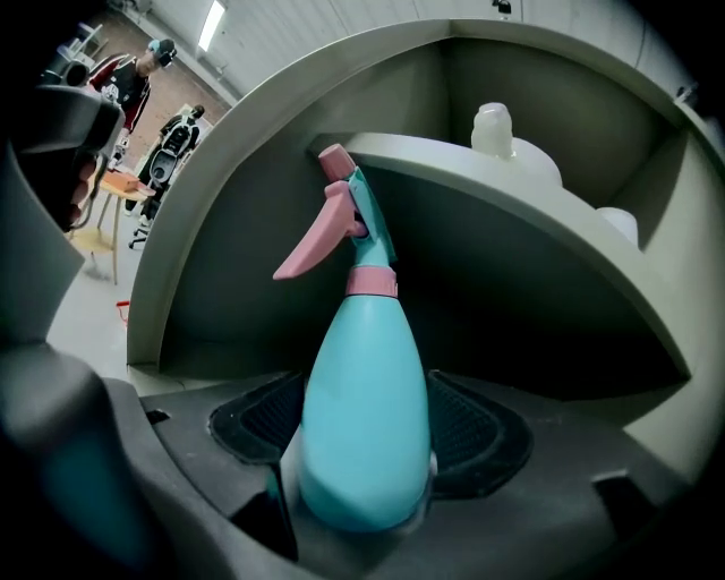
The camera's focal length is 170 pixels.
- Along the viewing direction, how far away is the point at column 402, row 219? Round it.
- roughly 5 in
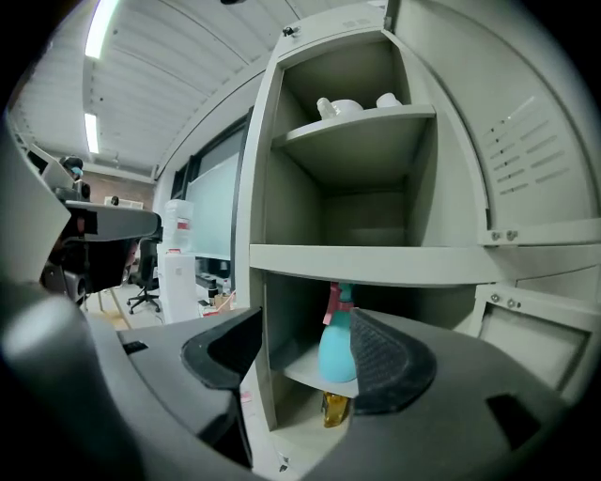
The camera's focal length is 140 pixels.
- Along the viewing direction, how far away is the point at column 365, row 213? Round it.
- roughly 19 in
